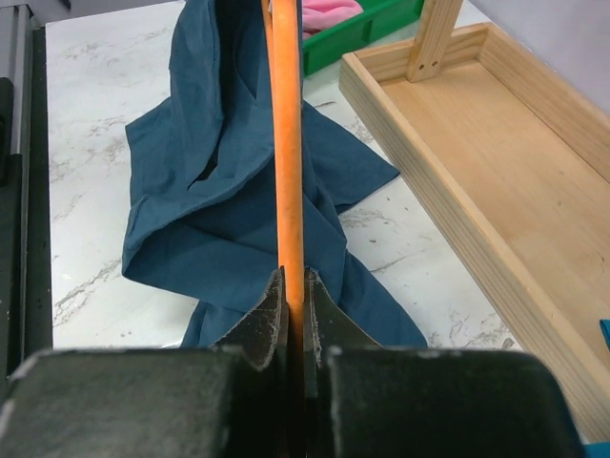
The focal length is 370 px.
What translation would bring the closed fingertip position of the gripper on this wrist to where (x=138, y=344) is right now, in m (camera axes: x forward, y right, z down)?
(0.182, -0.145, 0.082)

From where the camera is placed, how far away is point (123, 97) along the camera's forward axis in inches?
19.96

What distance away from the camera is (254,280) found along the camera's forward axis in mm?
312

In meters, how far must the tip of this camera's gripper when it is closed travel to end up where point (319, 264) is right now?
0.17

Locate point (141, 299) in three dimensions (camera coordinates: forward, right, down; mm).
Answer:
(354, -154, 66)

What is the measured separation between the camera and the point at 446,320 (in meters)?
0.35

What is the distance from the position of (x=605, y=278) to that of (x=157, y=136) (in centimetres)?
50.9

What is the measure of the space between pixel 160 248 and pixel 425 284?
24.8 cm

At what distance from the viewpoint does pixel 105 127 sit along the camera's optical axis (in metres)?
0.48

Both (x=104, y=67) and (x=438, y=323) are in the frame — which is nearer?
(x=438, y=323)

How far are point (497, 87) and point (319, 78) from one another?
0.823 feet

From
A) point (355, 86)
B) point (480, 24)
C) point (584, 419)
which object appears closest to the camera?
point (584, 419)

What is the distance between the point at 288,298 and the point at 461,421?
8.2 centimetres

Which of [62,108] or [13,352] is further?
[62,108]

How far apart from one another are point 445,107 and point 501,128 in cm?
7.6

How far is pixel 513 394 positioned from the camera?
0.03m

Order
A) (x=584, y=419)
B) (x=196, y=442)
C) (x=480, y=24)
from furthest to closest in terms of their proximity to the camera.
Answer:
1. (x=480, y=24)
2. (x=584, y=419)
3. (x=196, y=442)

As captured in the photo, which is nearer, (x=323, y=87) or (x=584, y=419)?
(x=584, y=419)

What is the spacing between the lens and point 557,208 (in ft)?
1.35

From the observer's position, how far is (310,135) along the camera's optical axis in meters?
0.47

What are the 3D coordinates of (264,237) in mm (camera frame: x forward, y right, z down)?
(311, -32, 6)

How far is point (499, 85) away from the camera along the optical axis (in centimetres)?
52.5

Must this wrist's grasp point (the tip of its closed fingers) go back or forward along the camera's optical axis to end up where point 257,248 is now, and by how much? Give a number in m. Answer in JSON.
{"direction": "forward", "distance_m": 0.165}

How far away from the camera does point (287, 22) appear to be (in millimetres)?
90

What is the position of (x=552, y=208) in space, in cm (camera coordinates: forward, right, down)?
(41.2, 27.8, -2.4)

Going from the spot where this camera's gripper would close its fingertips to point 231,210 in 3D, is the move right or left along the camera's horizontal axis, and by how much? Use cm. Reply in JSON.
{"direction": "left", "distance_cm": 5.7}

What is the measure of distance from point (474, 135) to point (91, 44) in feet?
1.91
